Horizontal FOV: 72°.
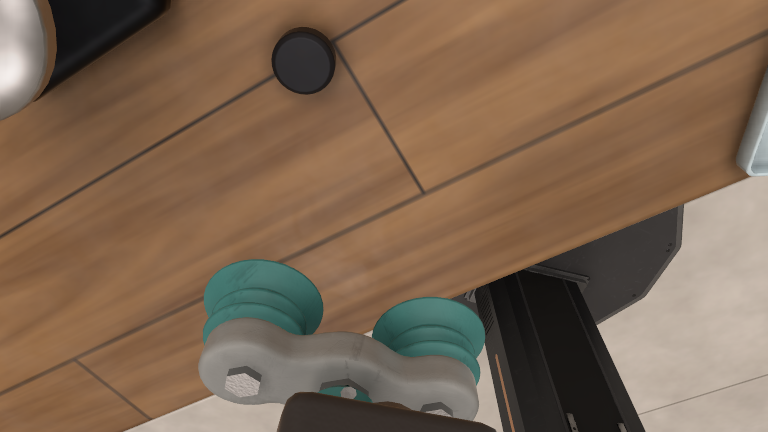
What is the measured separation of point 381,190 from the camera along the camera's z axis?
1.313 ft

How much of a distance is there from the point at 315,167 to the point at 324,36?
9.6cm

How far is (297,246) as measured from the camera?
0.429m

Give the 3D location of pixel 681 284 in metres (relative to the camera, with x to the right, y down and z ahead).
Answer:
(0.848, 0.195, 1.517)

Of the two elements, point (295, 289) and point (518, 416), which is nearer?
point (295, 289)

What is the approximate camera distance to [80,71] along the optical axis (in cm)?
33.3

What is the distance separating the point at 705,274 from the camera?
1.496 m

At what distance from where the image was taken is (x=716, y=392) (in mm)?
1772

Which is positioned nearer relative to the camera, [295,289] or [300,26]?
[295,289]

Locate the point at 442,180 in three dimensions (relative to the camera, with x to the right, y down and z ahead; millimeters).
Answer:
(43, -26, 396)

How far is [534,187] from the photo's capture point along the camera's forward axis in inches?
15.69

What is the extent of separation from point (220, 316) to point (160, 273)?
0.347 meters

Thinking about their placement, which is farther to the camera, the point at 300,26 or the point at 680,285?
the point at 680,285

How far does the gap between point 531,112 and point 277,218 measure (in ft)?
0.670

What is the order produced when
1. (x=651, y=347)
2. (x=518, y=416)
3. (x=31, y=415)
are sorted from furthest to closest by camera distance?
(x=651, y=347), (x=518, y=416), (x=31, y=415)

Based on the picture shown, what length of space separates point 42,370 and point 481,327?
1.700 feet

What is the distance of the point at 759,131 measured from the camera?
1.166ft

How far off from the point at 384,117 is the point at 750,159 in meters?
0.254

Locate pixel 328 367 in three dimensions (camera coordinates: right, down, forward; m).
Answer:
(-0.013, 0.036, 0.125)

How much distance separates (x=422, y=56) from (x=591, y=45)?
4.27 inches

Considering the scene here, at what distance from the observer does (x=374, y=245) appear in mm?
428

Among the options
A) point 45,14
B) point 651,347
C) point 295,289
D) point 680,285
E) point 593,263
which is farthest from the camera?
point 651,347

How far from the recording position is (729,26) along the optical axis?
335 millimetres
